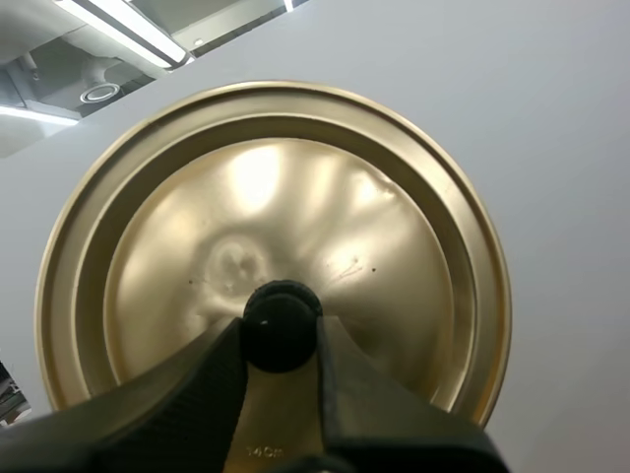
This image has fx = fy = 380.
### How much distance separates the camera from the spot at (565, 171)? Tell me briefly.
It's roughly 426 millimetres from the lens.

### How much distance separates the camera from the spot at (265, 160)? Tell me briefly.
It's roughly 154 millimetres from the lens.

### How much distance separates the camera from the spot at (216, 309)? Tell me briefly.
It's roughly 146 millimetres from the lens.

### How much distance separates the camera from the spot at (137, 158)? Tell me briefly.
It's roughly 147 millimetres from the lens.

